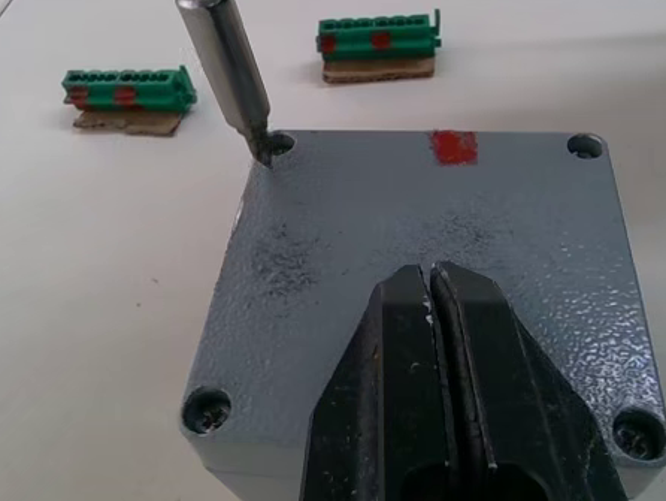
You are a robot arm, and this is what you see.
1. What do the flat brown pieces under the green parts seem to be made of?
Cardboard
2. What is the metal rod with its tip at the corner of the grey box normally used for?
Turning screws
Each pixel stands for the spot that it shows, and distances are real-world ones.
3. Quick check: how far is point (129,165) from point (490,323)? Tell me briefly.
Straight line: 0.161 meters.
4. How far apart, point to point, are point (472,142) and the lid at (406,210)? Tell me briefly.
They're about 0.026 meters apart.
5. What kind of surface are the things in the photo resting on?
They are resting on a plain, smooth, whitish surface.
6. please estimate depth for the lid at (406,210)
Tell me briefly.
Estimated at 0.122 meters.
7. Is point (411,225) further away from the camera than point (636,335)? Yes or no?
Yes
